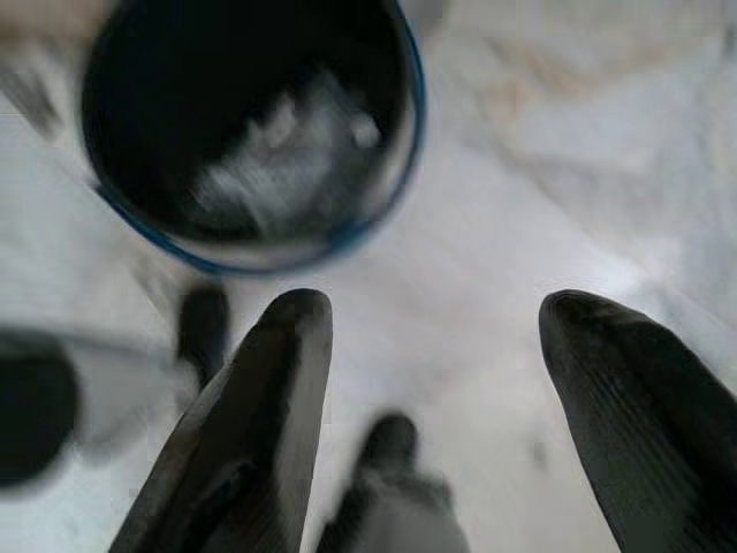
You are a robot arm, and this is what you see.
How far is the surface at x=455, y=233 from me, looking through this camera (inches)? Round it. 25 in
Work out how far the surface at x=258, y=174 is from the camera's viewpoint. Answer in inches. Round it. 19 in
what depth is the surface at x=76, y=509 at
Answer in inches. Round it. 24 in
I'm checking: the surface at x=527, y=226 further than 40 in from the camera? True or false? false
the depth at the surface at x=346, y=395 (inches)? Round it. 24 in
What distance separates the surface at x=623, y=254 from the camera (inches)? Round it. 24 in
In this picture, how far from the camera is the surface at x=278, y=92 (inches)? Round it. 22 in
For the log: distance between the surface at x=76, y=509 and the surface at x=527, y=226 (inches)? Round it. 28 in
